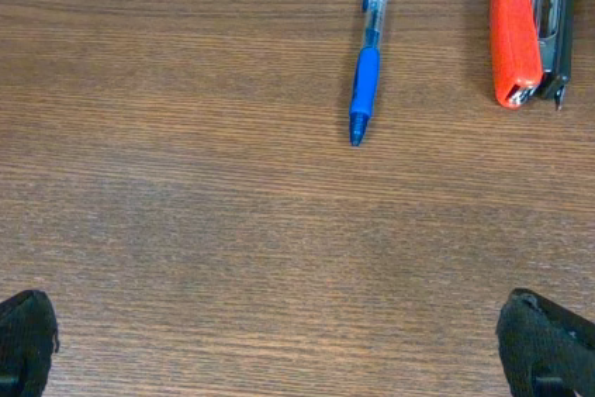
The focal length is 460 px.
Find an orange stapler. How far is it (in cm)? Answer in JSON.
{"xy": [529, 45], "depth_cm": 22.4}
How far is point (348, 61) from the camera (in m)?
0.252
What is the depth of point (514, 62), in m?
0.222
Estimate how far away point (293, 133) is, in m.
0.234
